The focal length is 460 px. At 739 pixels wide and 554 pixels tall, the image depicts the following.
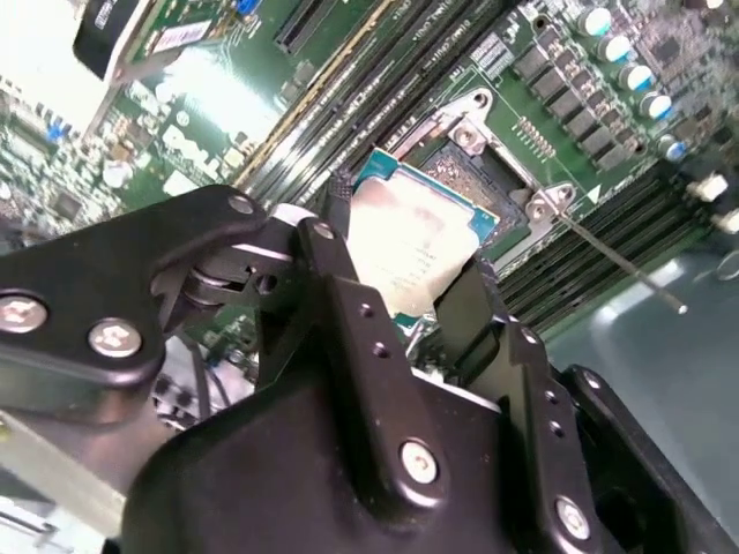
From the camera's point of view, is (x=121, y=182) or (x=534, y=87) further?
(x=121, y=182)

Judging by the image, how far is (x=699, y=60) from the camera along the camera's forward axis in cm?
16.7

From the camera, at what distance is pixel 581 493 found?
0.07m

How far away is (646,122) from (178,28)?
17.1 cm

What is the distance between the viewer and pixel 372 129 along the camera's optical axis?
0.608 feet

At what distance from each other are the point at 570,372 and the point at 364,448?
0.240ft

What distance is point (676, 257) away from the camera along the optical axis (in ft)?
0.69

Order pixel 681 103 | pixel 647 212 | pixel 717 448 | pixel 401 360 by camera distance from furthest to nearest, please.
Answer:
1. pixel 647 212
2. pixel 681 103
3. pixel 717 448
4. pixel 401 360

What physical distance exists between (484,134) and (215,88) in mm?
108

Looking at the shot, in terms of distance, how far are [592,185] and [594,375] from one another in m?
0.11

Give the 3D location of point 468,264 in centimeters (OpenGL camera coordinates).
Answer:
(3.3, 0.3, -15.0)

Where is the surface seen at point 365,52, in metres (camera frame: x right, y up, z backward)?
(-0.001, 0.083, -0.170)

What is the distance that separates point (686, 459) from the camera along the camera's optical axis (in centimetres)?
15.9

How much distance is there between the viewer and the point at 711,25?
0.16 m

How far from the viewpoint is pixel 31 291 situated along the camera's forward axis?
0.200 feet

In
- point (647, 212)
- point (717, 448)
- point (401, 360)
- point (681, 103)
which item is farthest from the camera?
point (647, 212)

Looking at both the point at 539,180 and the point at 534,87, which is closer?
the point at 534,87

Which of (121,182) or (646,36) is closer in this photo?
(646,36)

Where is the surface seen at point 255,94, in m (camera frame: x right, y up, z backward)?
(-0.044, 0.072, -0.181)

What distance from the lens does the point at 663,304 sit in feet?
0.67

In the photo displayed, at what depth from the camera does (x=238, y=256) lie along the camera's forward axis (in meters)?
0.10

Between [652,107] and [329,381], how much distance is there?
6.55 inches

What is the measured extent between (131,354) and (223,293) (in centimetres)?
4.1
